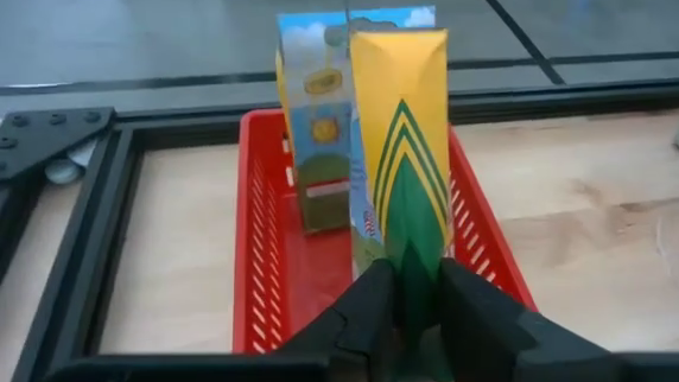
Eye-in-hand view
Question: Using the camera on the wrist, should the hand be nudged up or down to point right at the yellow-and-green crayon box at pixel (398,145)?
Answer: Up.

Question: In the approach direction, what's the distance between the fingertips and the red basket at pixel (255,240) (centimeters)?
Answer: 6.1 centimetres.

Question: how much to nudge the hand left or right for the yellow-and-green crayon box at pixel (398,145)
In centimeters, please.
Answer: 0.6 centimetres left.

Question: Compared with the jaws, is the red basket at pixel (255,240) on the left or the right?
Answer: Left.

